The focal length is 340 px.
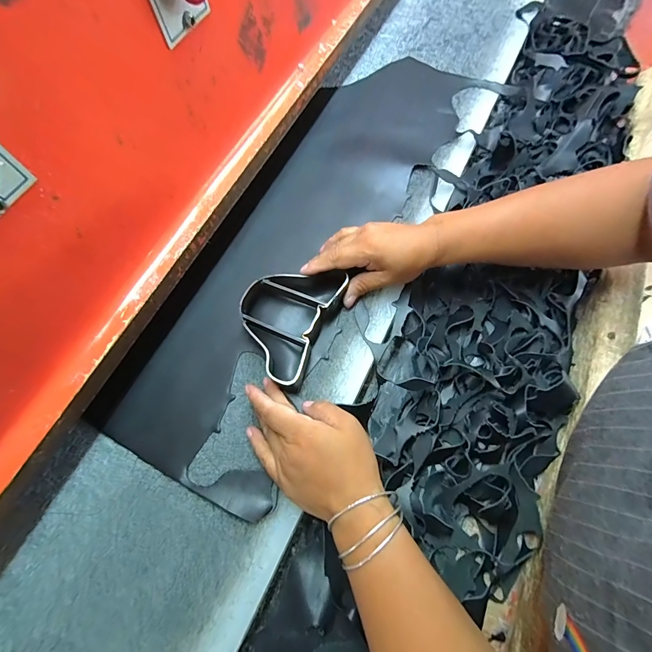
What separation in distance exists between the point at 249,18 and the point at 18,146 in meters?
0.271

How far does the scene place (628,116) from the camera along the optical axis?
496mm

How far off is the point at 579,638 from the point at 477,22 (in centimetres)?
82.6

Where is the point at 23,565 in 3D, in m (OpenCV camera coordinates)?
(-0.271, 0.215, 0.306)

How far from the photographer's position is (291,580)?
0.325 m

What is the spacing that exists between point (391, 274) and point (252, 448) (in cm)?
23.1

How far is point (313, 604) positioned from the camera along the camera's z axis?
310mm

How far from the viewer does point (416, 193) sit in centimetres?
45.7

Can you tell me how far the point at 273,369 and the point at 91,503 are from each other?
0.211m

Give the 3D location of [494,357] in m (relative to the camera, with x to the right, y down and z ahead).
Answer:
(0.187, 0.035, 0.378)

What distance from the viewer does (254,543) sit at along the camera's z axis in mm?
310

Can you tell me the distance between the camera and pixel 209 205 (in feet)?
1.232

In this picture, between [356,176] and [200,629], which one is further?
[356,176]

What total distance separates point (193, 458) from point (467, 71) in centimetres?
68.4

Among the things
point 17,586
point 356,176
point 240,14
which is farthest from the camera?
point 356,176

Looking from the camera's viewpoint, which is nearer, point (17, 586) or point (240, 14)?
point (17, 586)

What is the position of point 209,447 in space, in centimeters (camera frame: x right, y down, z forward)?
(-11.7, 12.2, 34.3)

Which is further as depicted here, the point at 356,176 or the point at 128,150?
the point at 356,176

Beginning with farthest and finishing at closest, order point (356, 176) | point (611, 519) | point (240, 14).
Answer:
point (356, 176) > point (240, 14) > point (611, 519)

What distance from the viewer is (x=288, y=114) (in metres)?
0.439

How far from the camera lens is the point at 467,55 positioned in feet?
1.852

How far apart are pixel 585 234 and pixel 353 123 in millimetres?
355

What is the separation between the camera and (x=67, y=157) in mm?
243
